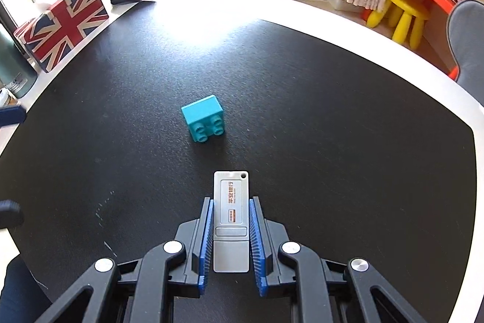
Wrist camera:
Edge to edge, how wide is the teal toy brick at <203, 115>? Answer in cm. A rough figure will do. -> roughly 3 cm
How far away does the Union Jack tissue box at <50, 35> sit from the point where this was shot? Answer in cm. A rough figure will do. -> roughly 26 cm
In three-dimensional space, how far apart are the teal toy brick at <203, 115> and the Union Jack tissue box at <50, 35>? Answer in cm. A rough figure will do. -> roughly 34 cm
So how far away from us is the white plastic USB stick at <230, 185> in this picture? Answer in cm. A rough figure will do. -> roughly 12 cm
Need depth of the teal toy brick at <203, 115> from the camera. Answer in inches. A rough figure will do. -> roughly 7 in
